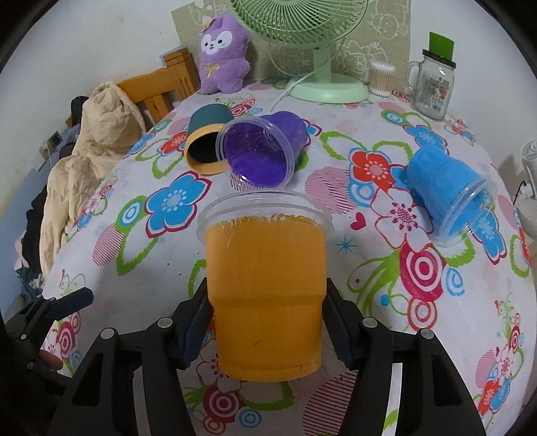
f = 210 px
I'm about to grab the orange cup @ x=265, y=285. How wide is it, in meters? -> Approximately 0.056 m.
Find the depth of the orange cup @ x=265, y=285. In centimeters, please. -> That's 8.0 cm.
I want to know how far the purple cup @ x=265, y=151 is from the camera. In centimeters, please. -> Close to 22.5 cm.
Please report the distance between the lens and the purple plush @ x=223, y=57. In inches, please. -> It's about 13.1 in away.
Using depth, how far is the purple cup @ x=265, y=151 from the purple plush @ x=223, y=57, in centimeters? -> It comes to 32.7 cm.
